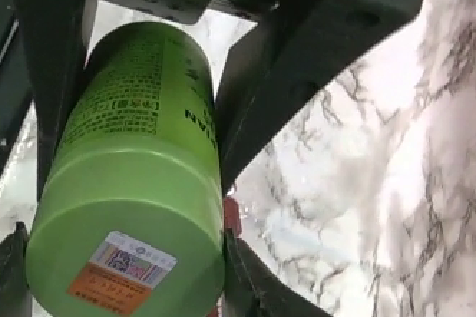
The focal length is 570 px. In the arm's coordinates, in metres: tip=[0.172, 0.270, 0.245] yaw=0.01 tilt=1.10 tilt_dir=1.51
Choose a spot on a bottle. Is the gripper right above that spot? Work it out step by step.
Bottle: pixel (126, 240)
Where the gripper would land: (131, 253)
Error right in the image ≈ -0.003 m
Error up in the image ≈ 0.001 m
Image right, in the arm's axes = (cos(yaw), sin(yaw)) = (cos(0.01), sin(0.01)) = (1.000, 0.010)
Image up, in the arm's axes = (-sin(yaw), cos(yaw)) = (-0.010, 1.000)
Move = error right × image right + error up × image up = -0.003 × (1.000, 0.010) + 0.001 × (-0.010, 1.000) = (-0.003, 0.001) m
Target = tip + move = (0.172, 0.270) + (-0.003, 0.001) = (0.169, 0.271) m
Length of the move = √((-0.003)² + 0.001²) = 0.003 m
Lined up (within 0.02 m)? 0.003 < 0.02, so yes
